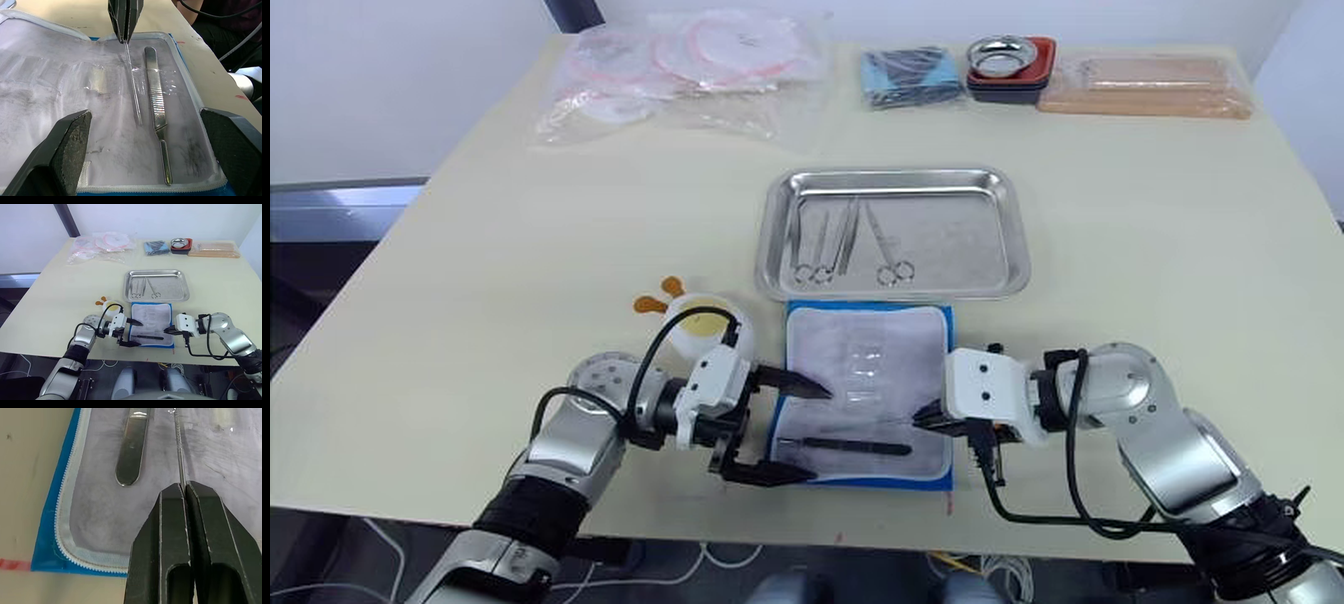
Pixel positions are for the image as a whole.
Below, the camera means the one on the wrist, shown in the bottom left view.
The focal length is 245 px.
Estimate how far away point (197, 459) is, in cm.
12.6
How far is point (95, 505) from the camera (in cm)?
11.4
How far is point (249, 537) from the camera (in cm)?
6.4
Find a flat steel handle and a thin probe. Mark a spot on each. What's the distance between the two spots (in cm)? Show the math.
Flat steel handle: pixel (135, 421), depth ~ 13.1 cm
Thin probe: pixel (176, 428), depth ~ 13.2 cm
Gap in the image plane ~ 2.2 cm
Depth gap = 13.2 - 13.1 = 0.1 cm
Distance = sqrt(gap in the image plane**2 + depth gap**2) = sqrt(2.2**2 + 0.1**2) = 2.2 cm
